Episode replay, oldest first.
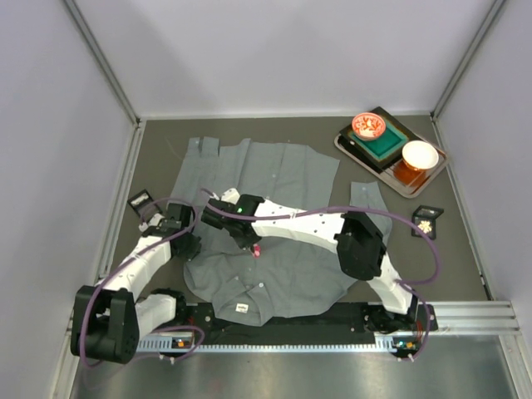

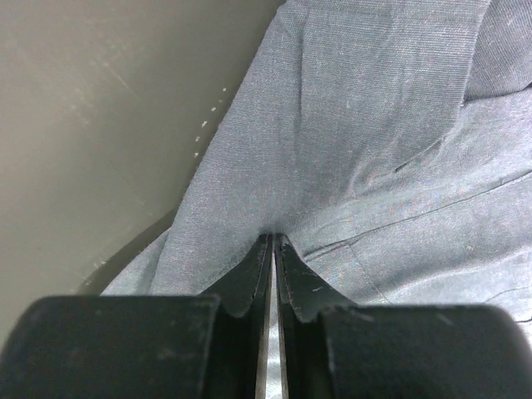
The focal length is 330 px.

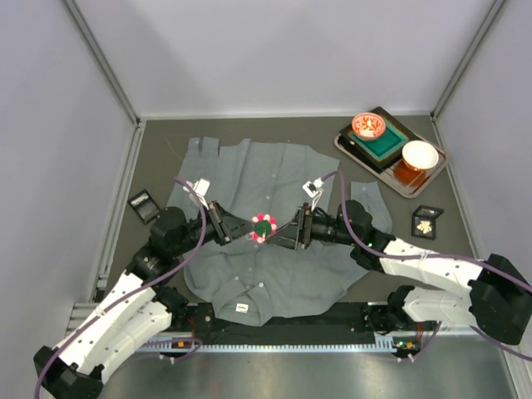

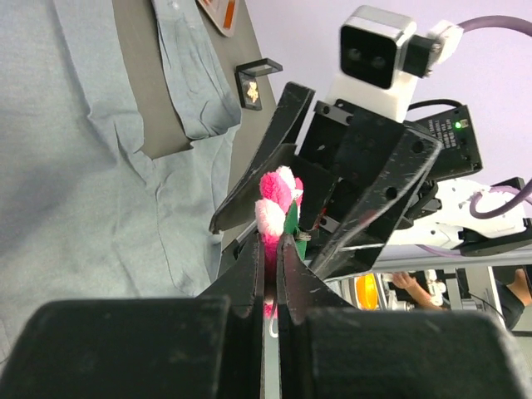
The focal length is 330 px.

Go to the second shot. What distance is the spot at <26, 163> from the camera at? 11.1 centimetres
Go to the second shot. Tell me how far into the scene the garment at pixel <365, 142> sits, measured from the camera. 12.1 centimetres
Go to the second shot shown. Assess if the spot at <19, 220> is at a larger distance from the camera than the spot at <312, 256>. No
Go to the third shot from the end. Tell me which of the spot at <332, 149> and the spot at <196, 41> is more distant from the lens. The spot at <332, 149>
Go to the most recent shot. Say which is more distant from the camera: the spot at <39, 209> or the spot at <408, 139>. The spot at <39, 209>
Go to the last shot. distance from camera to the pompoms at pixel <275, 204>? 13.7 centimetres
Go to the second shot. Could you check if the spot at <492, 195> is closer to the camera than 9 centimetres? No
